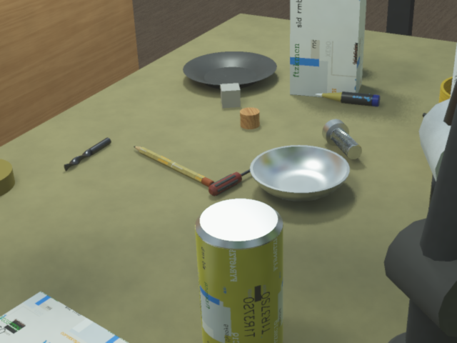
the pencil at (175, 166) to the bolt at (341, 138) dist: 20 cm.
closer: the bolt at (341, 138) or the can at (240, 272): The can.
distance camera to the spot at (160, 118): 101 cm.
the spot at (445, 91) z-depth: 84 cm.
